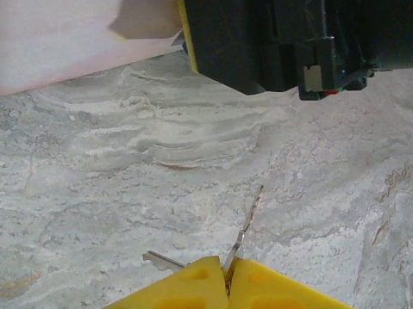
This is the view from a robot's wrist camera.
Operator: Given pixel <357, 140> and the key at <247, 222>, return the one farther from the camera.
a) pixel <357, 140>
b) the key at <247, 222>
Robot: a
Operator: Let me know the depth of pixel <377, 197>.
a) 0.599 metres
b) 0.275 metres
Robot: b
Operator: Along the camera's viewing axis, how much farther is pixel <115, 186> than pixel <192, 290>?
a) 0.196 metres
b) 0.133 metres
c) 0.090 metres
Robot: c
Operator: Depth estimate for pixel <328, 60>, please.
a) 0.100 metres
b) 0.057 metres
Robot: a
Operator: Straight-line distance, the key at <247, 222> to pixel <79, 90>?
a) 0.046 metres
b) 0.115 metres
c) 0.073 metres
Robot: b
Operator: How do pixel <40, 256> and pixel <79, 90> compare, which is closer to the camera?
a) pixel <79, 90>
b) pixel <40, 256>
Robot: b
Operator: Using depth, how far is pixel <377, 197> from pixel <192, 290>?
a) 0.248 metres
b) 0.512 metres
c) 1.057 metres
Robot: a
